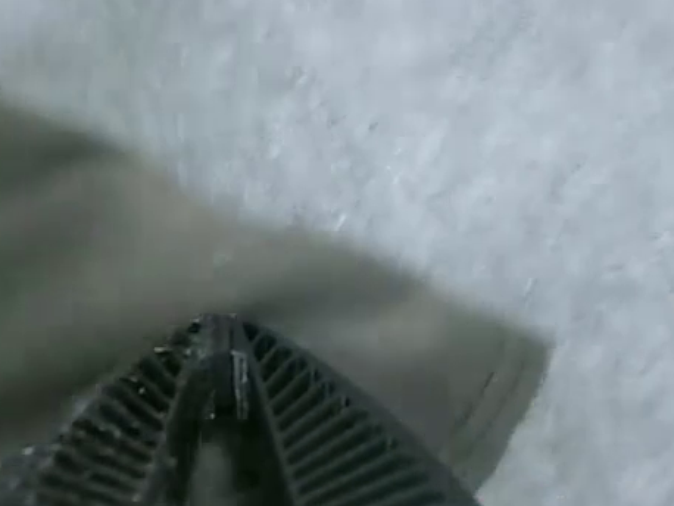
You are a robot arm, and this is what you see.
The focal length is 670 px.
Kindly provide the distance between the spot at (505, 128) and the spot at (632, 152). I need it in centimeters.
It comes to 4.1 centimeters.

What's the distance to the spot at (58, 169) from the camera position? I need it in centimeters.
The spot at (58, 169) sits about 14.8 centimeters away.

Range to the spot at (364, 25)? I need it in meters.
It's 0.184 meters away.

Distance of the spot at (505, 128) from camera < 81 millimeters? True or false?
False

